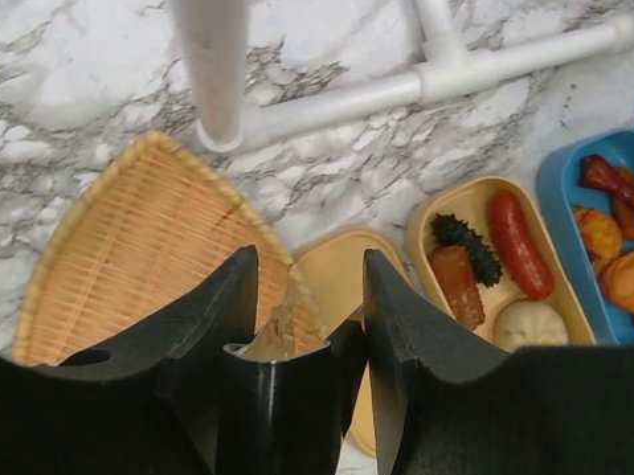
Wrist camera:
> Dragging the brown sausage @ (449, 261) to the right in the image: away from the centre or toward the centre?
away from the centre
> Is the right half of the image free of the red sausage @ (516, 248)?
no
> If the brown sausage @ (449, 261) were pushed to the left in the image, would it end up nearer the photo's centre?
yes
